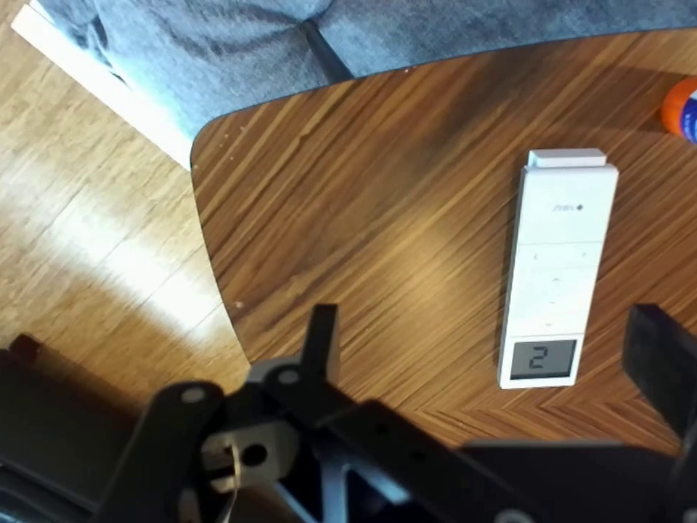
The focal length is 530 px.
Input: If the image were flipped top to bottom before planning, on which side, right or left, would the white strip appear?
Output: Right.
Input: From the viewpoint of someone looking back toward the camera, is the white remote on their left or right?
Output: Left.
